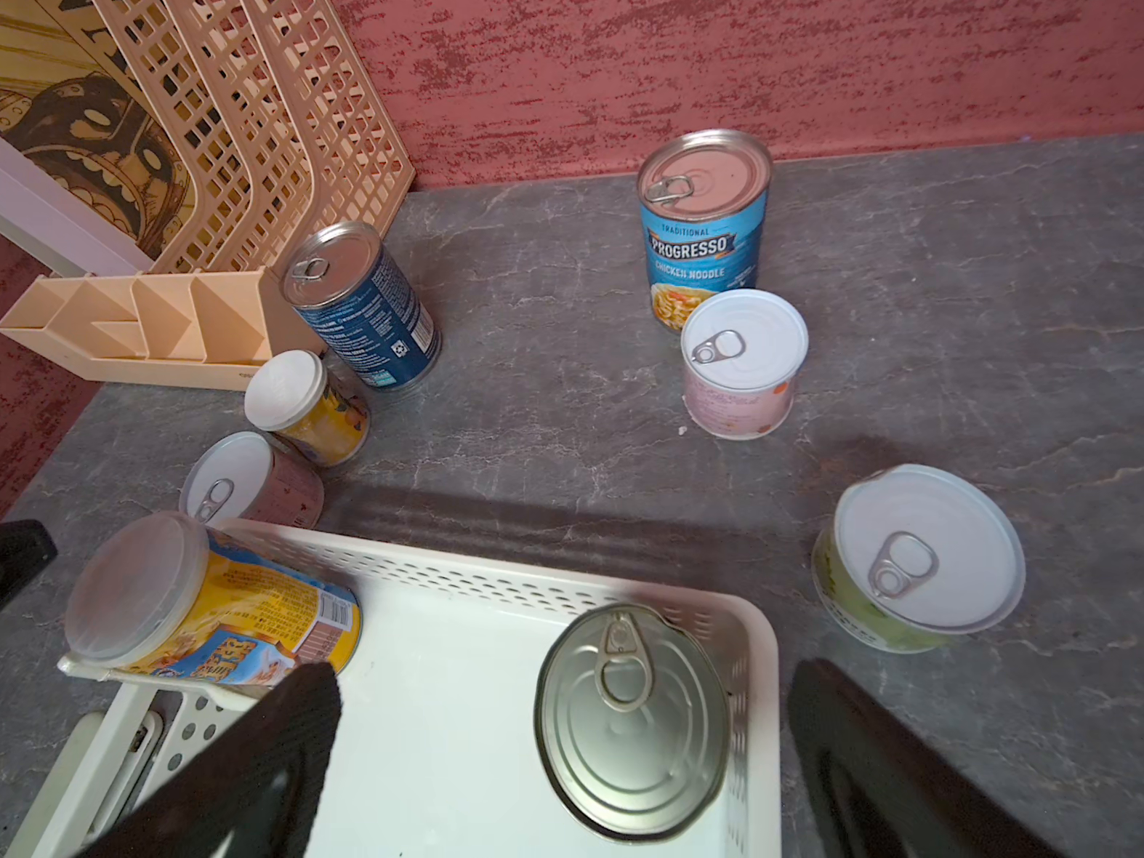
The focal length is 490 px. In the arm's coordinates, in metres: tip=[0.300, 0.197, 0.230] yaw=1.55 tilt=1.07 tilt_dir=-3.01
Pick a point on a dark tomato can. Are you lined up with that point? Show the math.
Dark tomato can: at (632, 719)
Spot straight below the gripper: (636, 728)
Offset right in the image ≈ -0.001 m
Offset up in the image ≈ 0.003 m
Image right, in the arm's axes = (cos(yaw), sin(yaw)) = (cos(1.55), sin(1.55)) = (0.021, 1.000)
Image up, in the arm's axes = (-sin(yaw), cos(yaw)) = (-1.000, 0.021)
Move = offset right × image right + offset up × image up = -0.001 × (0.021, 1.000) + 0.003 × (-1.000, 0.021) = (-0.003, -0.001) m
New position = tip + move = (0.300, 0.197) + (-0.003, -0.001) = (0.297, 0.196) m
Length of the move = √((-0.003)² + (-0.001)²) = 0.003 m
Lined up (within 0.02 m)? 0.003 < 0.02, so yes
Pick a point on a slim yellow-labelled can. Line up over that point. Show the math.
Slim yellow-labelled can: at (222, 598)
Spot straight below the gripper: (636, 728)
Offset right in the image ≈ -0.195 m
Offset up in the image ≈ 0.051 m
Image right, in the arm's axes = (cos(yaw), sin(yaw)) = (cos(1.55), sin(1.55)) = (0.021, 1.000)
Image up, in the arm's axes = (-sin(yaw), cos(yaw)) = (-1.000, 0.021)
Move = offset right × image right + offset up × image up = -0.195 × (0.021, 1.000) + 0.051 × (-1.000, 0.021) = (-0.055, -0.194) m
New position = tip + move = (0.300, 0.197) + (-0.055, -0.194) = (0.245, 0.003) m
Length of the move = √((-0.055)² + (-0.194)²) = 0.202 m
Lined up before the move (within 0.02 m)? 0.202 ≥ 0.02, so no
